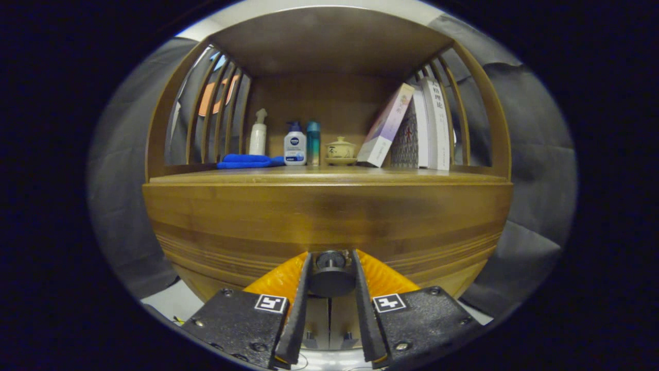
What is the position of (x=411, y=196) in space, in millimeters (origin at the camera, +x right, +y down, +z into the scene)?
(67, 8, 134)

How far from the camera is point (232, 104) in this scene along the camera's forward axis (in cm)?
32.5

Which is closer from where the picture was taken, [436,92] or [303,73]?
[436,92]

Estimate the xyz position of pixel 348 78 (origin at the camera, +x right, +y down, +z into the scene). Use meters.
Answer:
(0.047, -0.420, 0.431)

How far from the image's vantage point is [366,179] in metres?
0.134

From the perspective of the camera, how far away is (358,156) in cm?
42.2

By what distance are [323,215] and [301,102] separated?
0.454 m

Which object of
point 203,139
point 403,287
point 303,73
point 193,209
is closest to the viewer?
point 403,287

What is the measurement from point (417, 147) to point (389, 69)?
0.338m

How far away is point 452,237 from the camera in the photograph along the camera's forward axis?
144mm

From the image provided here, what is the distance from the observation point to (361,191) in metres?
0.131

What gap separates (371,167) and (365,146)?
114mm

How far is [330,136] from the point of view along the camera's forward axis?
459mm

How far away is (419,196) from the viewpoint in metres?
0.134

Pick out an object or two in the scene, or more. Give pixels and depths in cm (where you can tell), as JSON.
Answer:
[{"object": "folded blue cloth", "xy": [246, 161], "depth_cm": 32.0}, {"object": "wooden countertop", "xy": [329, 175]}]

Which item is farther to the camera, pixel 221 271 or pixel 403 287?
pixel 221 271

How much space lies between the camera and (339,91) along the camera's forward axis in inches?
17.24

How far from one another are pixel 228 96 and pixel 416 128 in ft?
1.563
